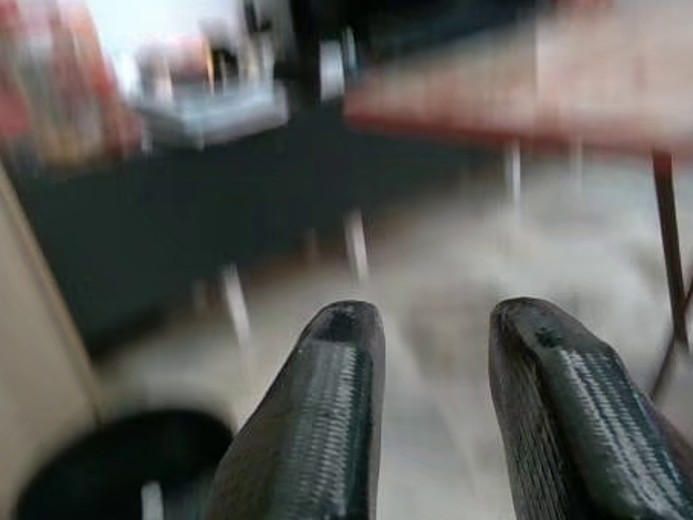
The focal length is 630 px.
the surface at (x=11, y=13) depth estimate: 1153 millimetres
depth to the surface at (x=291, y=409): 67 millimetres
the surface at (x=81, y=92) distance from lens: 1245 millimetres
farther target (the surface at (x=302, y=364), the surface at (x=675, y=328)): the surface at (x=675, y=328)
measured distance the surface at (x=11, y=13) to the surface at (x=675, y=328): 1256 millimetres
the surface at (x=323, y=335) z distance from camera: 81 millimetres
